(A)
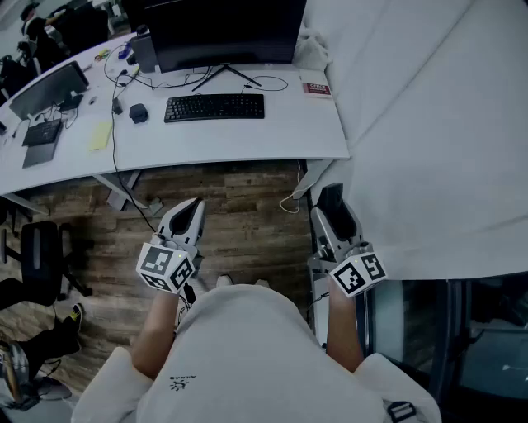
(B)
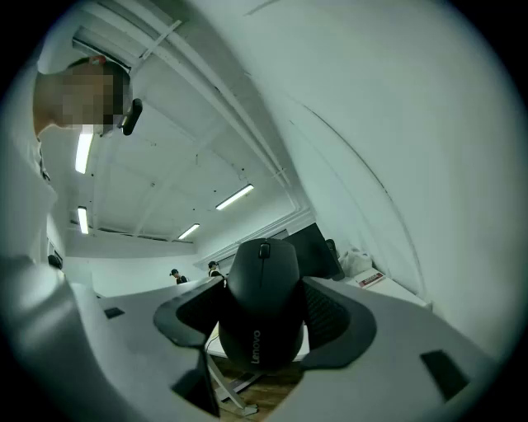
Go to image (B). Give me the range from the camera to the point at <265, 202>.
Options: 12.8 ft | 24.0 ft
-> 12.8 ft
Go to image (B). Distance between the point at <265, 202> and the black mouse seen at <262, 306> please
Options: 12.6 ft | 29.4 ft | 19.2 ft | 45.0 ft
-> 12.6 ft
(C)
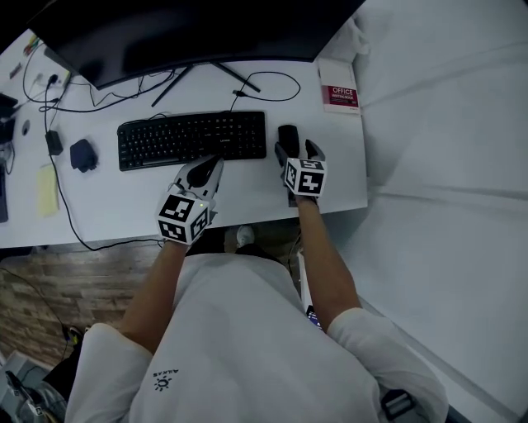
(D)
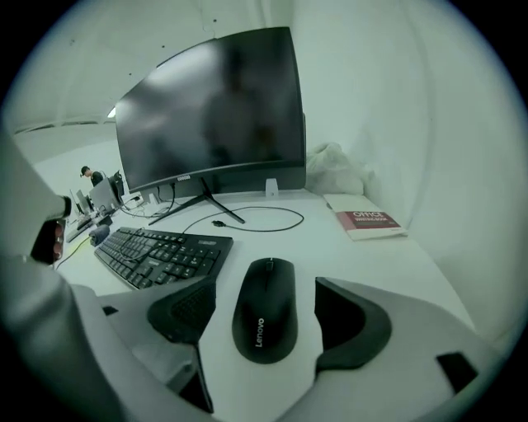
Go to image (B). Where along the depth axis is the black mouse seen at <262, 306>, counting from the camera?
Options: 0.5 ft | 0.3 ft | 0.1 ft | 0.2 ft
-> 0.3 ft
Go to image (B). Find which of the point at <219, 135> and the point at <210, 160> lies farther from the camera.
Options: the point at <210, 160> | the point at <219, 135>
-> the point at <210, 160>
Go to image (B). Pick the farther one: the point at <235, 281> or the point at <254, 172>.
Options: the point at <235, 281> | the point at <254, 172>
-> the point at <254, 172>
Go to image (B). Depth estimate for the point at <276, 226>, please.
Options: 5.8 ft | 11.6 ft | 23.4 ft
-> 11.6 ft
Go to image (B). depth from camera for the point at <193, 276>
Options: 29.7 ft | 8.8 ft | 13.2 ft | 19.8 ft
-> 13.2 ft
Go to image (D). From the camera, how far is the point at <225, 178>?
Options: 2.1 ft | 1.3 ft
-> 1.3 ft
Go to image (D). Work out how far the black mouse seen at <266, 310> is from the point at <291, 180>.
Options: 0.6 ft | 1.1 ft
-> 1.1 ft
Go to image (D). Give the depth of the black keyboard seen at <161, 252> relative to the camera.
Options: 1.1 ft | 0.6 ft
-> 0.6 ft
